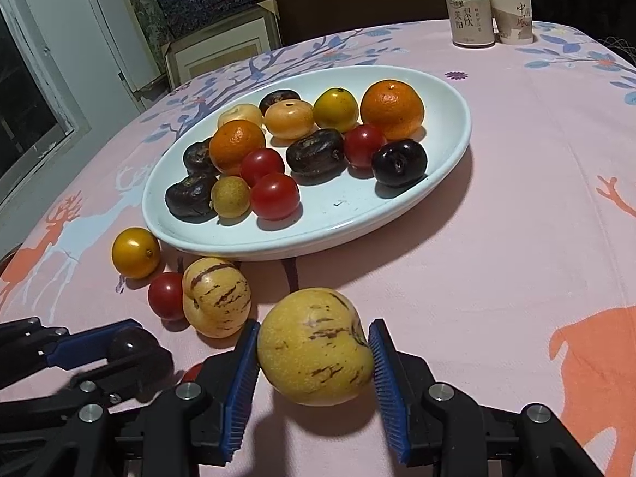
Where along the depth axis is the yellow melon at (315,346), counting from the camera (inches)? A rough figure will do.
The depth is 4 inches.
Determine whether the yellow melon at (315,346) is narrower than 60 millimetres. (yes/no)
yes
